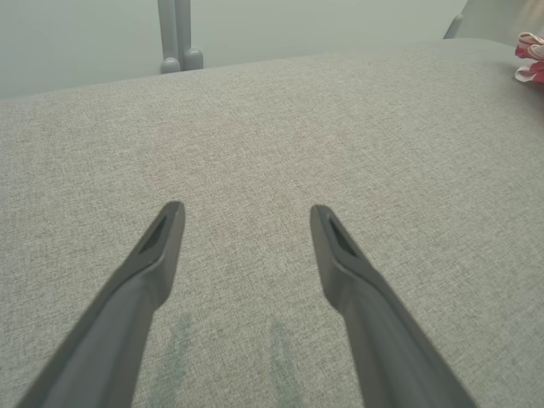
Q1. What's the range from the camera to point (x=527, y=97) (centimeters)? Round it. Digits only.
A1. 38

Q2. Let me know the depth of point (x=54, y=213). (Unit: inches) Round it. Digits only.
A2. 7

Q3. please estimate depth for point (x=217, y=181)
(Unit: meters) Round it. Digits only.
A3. 0.21

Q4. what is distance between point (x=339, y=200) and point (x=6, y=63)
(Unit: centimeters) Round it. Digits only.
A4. 55

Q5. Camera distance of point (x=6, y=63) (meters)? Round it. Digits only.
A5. 0.42

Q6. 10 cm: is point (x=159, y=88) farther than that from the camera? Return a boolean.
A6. True

